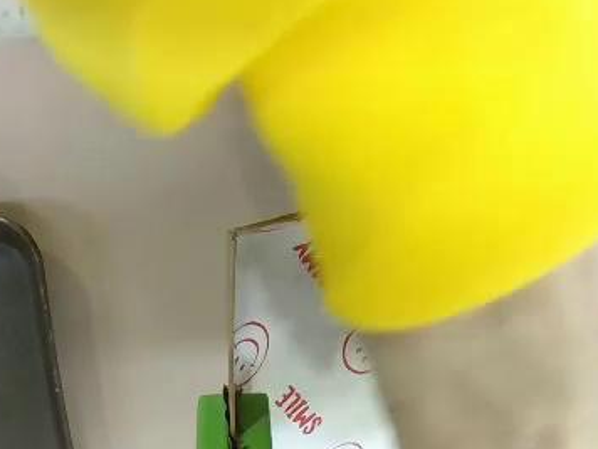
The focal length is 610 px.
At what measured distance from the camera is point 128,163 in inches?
13.67

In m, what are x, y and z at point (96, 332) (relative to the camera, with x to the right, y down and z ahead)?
(-0.126, 0.067, 0.362)

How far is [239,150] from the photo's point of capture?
353 mm

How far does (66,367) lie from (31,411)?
0.042m

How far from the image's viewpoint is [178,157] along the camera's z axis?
0.349 meters

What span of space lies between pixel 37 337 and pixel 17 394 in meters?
0.045

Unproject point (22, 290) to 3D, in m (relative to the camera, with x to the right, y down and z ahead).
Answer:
(-0.171, 0.040, 0.349)

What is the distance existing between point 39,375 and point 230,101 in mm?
212

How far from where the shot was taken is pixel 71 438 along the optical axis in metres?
0.369

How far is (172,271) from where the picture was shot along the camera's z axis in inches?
14.19

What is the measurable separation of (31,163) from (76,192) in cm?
3.4

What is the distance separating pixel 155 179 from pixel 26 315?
12.0cm

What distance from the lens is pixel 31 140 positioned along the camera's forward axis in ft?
1.110

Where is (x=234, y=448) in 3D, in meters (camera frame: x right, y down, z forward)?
(-0.013, 0.048, 0.123)

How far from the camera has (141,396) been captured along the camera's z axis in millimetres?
372

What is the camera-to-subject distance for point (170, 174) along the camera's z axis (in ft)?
1.151

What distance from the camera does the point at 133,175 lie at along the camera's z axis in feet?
1.143
